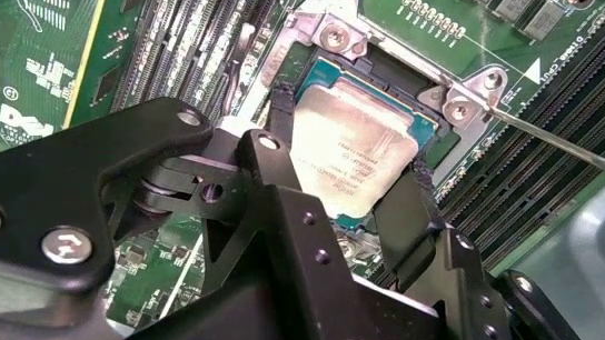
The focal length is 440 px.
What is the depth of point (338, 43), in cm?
13.1
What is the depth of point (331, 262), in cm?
7.7
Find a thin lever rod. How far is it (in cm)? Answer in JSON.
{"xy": [578, 151], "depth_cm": 10.5}
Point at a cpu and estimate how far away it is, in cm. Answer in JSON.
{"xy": [351, 151], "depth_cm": 14.5}
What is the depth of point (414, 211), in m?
0.14
